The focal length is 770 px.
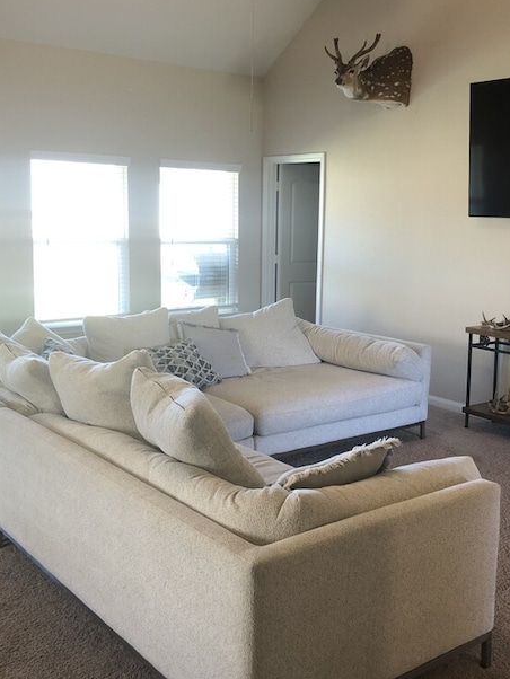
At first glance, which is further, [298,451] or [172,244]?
[172,244]

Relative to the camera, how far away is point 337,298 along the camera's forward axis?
6878 millimetres

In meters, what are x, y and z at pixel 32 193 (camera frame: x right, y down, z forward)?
(-1.78, -1.17, 6.20)

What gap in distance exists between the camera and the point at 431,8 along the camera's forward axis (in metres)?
5.70

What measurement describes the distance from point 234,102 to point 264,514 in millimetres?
5914

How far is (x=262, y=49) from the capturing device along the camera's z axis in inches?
279

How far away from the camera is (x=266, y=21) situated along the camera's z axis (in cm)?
673

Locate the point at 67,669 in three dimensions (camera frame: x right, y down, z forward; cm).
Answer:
(-62, 109, 257)

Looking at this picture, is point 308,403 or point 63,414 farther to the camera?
point 308,403

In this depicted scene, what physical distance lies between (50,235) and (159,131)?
139 centimetres

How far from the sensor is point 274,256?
770 centimetres

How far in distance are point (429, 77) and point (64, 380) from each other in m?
4.06

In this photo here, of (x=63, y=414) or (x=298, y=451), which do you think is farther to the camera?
(x=298, y=451)

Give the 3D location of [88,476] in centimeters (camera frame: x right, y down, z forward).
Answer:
(-55, 45, 255)

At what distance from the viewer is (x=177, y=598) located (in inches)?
84.2

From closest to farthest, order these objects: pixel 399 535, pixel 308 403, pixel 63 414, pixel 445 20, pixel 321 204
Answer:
pixel 399 535 → pixel 63 414 → pixel 308 403 → pixel 445 20 → pixel 321 204

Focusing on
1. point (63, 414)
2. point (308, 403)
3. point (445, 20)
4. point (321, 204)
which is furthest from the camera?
point (321, 204)

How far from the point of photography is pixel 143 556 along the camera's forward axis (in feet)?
7.47

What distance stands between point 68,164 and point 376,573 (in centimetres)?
508

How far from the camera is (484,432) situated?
528 cm

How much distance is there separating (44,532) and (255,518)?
1.15 metres

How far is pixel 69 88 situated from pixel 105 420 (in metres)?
4.24

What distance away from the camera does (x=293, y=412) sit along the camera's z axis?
4386mm
